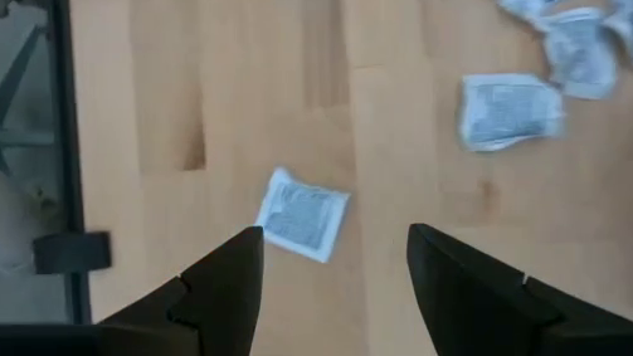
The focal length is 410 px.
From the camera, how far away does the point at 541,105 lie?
21.7 centimetres

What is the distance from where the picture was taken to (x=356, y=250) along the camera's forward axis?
242 millimetres

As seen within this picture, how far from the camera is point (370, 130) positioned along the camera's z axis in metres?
0.24

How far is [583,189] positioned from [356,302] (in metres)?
0.14

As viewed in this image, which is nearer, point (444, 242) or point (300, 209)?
point (444, 242)

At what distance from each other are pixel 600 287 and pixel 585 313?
7.81 inches

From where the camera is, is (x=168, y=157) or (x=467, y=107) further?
(x=168, y=157)

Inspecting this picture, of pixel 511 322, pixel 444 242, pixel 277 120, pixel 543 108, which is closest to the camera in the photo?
pixel 511 322

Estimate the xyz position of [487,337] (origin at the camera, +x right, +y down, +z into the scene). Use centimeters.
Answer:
(2.9, 2.7, 7.2)

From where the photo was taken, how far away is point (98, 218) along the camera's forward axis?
26.5 centimetres

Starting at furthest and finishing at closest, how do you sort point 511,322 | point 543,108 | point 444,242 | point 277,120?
point 277,120
point 543,108
point 444,242
point 511,322

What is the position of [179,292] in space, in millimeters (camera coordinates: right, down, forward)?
(-23, 19, 67)

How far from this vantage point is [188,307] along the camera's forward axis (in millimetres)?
62

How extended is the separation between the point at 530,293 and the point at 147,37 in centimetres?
26.2

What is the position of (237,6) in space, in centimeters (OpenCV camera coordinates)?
(-4.9, -10.6, 24.8)

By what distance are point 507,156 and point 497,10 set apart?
0.08 metres

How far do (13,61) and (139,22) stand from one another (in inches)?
44.79

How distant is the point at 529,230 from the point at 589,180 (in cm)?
4.0

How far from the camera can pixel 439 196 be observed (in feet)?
0.77

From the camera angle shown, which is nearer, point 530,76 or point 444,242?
point 444,242

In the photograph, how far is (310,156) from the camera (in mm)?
244

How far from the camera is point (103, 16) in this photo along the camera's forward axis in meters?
0.26

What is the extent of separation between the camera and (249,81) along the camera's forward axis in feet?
0.81
